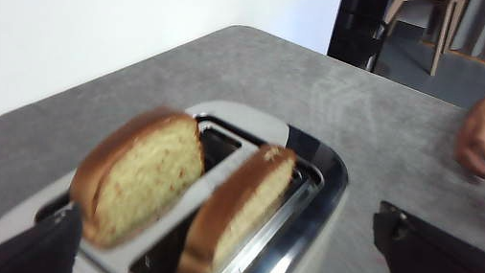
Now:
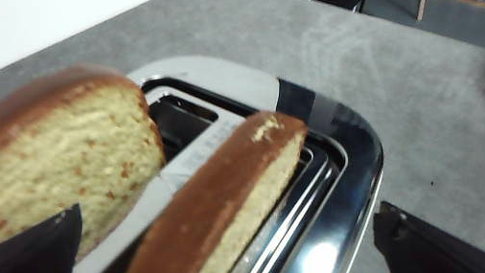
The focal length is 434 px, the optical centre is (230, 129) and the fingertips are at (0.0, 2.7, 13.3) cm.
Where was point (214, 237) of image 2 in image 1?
[240, 203]
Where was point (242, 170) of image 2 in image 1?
[257, 174]
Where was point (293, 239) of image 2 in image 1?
[281, 225]
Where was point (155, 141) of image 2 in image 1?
[200, 156]
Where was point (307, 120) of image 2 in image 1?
[300, 153]
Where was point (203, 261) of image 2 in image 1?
[234, 215]
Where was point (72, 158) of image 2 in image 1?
[157, 160]
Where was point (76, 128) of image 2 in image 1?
[161, 143]
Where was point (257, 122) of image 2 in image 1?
[266, 150]
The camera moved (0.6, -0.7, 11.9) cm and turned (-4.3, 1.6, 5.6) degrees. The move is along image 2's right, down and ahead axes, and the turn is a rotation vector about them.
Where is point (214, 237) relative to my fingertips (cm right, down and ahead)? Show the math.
In image 1: (240, 203)
Lens distortion: small
Corrected for the turn = (240, 203) rotated by (4.3, -1.6, -5.6) degrees = (233, 169)
Shift in y = 169 − 237 = -68 px
Pixels from centre = 169 − 129 = 40 px
Depth = (focal length × move down − pixels from centre × move ahead) / shift = (434 × (-0.7) − 40 × 11.9) / (-68) = (-303.8 − 476) / (-68) = -779.8 / (-68) = 11.5 cm
Right of the camera = (x − centre x) × depth / focal length = (214 − 230) × 11.5 / 434 = -0.4 cm
Down from the camera = (y − centre y) × depth / focal length = (237 − 129) × 11.5 / 434 = 2.9 cm
From the fingertips = (right, down, depth) − fingertips = (-0.4, 2.9, 11.5) − (0.0, 2.7, 13.3) = (-0.4, 0.2, -1.8) cm
Between the fingers? yes
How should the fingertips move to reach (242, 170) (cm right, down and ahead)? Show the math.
In image 1: (257, 174)
Lens distortion: small
Corrected for the turn = (257, 174) rotated by (4.3, -1.6, -5.6) degrees = (247, 139)
Shift in y = 139 − 170 = -31 px
Pixels from centre = 139 − 129 = 10 px
Depth = (focal length × move down − pixels from centre × move ahead) / shift = (434 × (-0.7) − 10 × 11.9) / (-31) = (-303.8 − 119) / (-31) = -422.8 / (-31) = 13.6 cm
Right of the camera = (x − centre x) × depth / focal length = (242 − 230) × 13.6 / 434 = 0.4 cm
Down from the camera = (y − centre y) × depth / focal length = (170 − 129) × 13.6 / 434 = 1.3 cm
From the fingertips = (right, down, depth) − fingertips = (0.4, 1.3, 13.6) − (0.0, 2.7, 13.3) = (0.4, -1.4, 0.3) cm
Between the fingers? maybe
